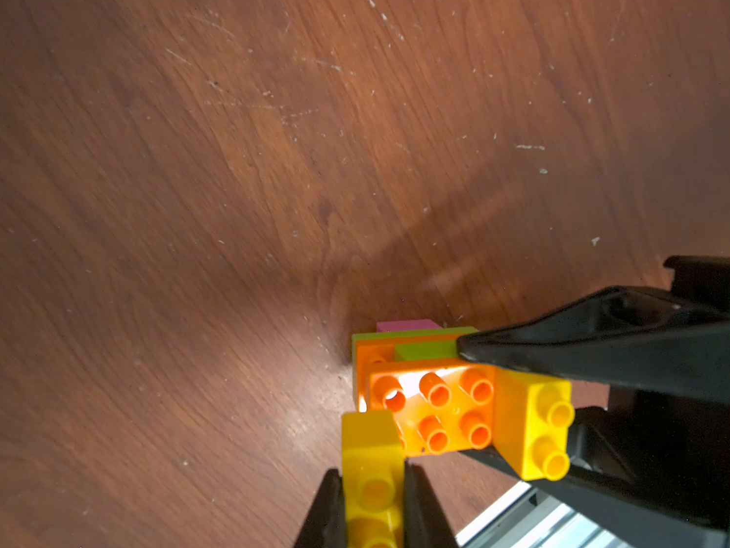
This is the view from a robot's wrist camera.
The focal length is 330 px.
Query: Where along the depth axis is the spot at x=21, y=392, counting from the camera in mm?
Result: 150 mm.
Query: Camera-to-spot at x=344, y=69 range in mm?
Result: 163 mm.
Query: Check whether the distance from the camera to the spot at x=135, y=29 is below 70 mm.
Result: No.
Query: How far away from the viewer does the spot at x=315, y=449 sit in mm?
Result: 181 mm.
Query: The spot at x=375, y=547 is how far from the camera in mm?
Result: 74 mm.
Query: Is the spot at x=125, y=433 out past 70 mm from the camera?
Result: Yes.
